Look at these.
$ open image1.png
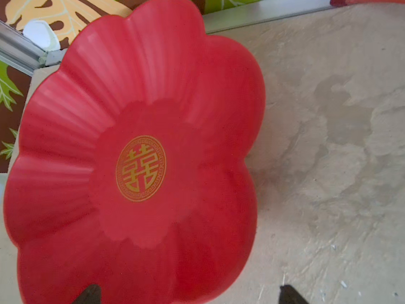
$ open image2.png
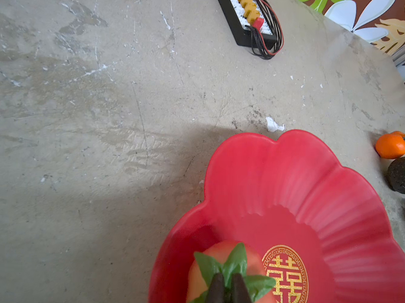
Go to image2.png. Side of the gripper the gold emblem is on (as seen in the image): right
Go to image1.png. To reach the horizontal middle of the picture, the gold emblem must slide right.
